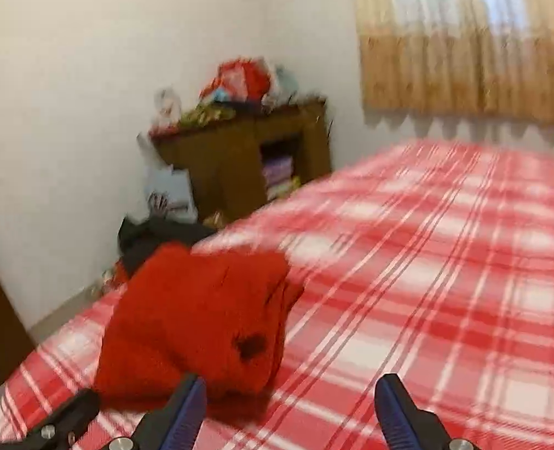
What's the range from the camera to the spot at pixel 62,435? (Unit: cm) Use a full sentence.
Looking through the camera, the spot at pixel 62,435 is about 9.5 cm away.
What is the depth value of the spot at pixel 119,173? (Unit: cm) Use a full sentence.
From where the picture was taken, the spot at pixel 119,173 is about 179.7 cm away.
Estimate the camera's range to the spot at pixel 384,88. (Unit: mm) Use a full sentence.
The distance between the lens and the spot at pixel 384,88 is 2028 mm.
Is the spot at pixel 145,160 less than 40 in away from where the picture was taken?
No.
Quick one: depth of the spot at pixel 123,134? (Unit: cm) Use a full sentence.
The spot at pixel 123,134 appears at a camera distance of 179.1 cm.
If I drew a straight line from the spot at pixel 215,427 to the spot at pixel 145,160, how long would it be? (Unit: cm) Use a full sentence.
The spot at pixel 145,160 lies at a distance from the spot at pixel 215,427 of about 193.3 cm.
